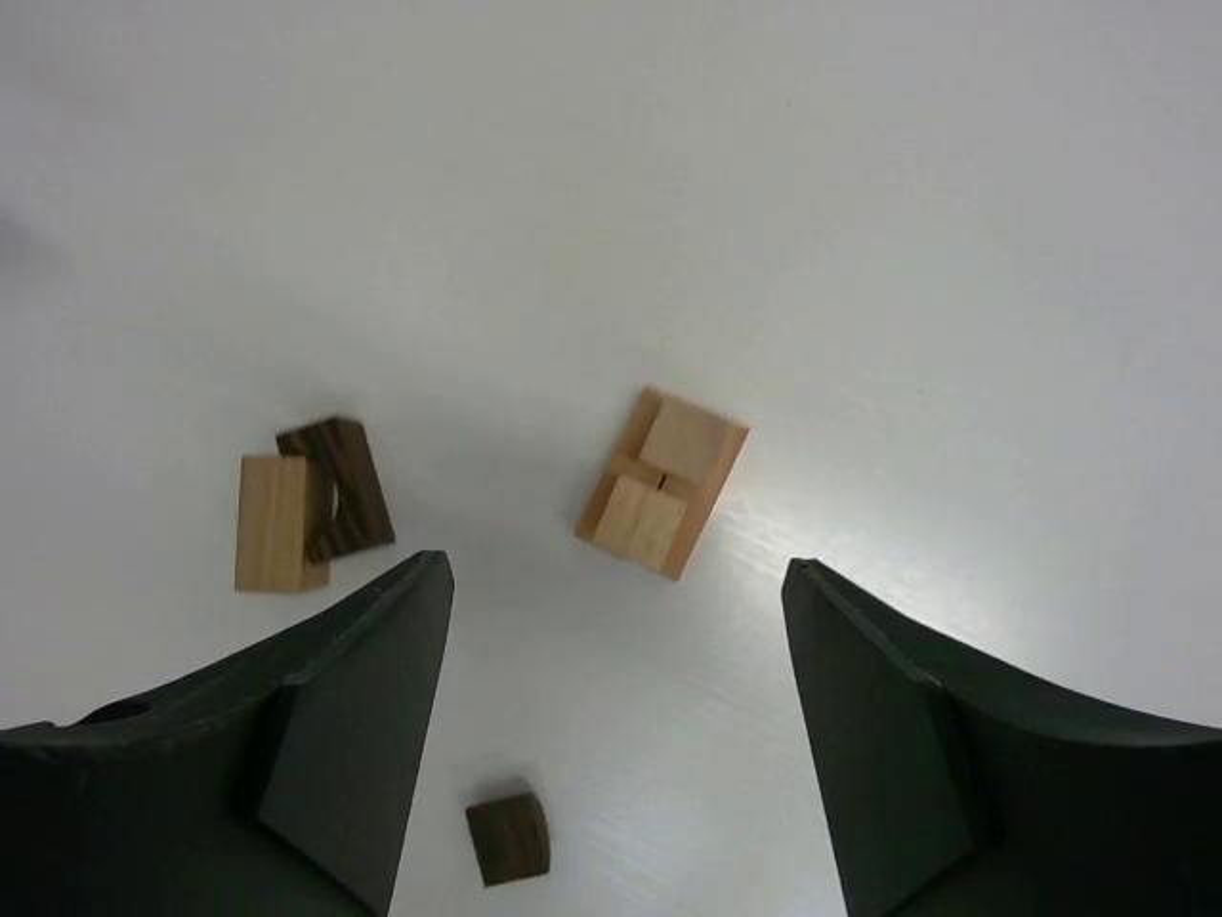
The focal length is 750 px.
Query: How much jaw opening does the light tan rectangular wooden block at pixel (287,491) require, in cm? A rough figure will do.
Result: roughly 3cm
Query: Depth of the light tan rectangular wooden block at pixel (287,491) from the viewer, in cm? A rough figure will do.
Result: Its depth is about 32cm.
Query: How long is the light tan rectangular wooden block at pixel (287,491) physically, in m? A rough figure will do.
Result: Approximately 0.06m.
